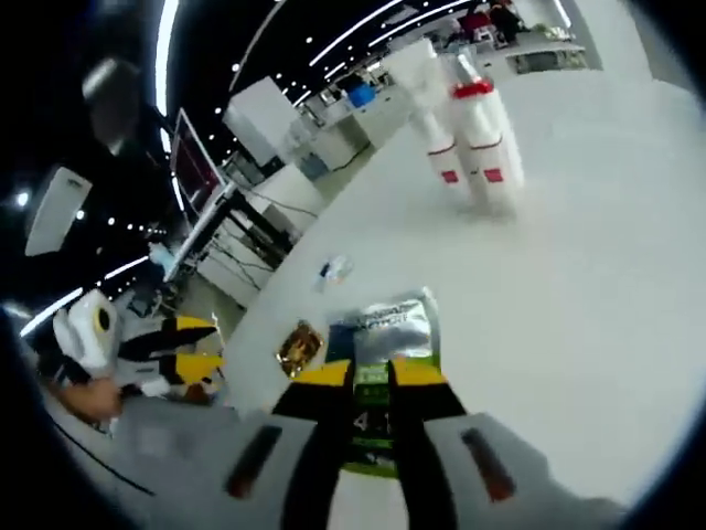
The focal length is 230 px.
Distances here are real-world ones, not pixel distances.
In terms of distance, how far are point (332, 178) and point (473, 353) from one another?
3595 millimetres

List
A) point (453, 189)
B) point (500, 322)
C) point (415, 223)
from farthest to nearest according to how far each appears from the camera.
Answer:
1. point (415, 223)
2. point (453, 189)
3. point (500, 322)

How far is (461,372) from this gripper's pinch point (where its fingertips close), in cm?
5.8

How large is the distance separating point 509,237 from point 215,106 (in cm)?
508.2

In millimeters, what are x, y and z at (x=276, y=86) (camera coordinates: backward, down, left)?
(-3368, -3397, 1805)

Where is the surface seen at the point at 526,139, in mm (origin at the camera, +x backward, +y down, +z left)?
(-254, -180, -241)

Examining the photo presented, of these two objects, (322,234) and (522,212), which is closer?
(522,212)

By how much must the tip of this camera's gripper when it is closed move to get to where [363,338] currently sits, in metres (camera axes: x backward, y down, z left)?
(-0.077, 0.019, 0.015)

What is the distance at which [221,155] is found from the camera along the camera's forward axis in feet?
14.011

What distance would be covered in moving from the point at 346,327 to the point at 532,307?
170 mm

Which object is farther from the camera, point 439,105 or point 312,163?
point 312,163

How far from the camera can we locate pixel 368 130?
8.579ft

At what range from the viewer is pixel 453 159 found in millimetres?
190

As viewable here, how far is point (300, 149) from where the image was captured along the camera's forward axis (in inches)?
144.19

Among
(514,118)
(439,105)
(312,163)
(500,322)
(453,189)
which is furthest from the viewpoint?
(312,163)

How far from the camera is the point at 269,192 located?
5.464 feet

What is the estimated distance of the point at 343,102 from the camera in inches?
104.04

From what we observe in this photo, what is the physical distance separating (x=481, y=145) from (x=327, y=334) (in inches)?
9.21

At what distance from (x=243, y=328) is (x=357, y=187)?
14.10 inches

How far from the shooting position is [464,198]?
21.7 centimetres

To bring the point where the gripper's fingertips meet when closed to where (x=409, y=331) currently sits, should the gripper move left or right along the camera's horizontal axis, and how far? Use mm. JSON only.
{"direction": "right", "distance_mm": 24}

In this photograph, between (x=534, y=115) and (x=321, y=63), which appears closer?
(x=534, y=115)

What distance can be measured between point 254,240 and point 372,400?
1.552 m

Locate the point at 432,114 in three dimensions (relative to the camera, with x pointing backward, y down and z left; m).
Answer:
(-0.175, -0.131, -0.060)

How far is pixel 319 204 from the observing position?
6.553 ft

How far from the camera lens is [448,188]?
8.63 inches

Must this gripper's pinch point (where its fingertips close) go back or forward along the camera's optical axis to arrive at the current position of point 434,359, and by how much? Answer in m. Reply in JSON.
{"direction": "forward", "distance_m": 0.027}
